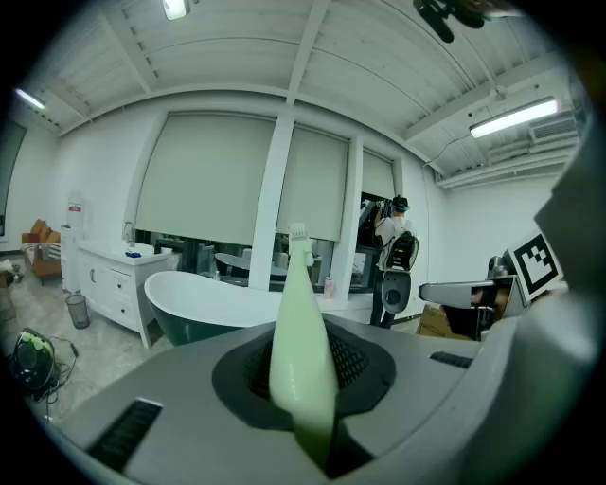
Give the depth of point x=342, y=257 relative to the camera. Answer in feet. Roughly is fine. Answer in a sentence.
In this image, the depth of point x=342, y=257 is roughly 5 feet.
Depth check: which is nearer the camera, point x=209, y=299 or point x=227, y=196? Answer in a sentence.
In the depth comparison of point x=209, y=299 and point x=227, y=196, the closer one is point x=209, y=299.
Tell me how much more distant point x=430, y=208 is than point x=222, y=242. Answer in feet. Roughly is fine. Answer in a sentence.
Point x=430, y=208 is farther from the camera than point x=222, y=242 by 2 feet.
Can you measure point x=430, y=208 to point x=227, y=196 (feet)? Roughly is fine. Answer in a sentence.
A string stretched from point x=430, y=208 to point x=227, y=196 would measure 10 feet.
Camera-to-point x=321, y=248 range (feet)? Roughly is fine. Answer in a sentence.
The range from the camera to point x=321, y=248 is 6 feet.
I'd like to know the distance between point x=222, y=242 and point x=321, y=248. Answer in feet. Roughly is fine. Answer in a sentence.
Point x=222, y=242 and point x=321, y=248 sit about 4 feet from each other.
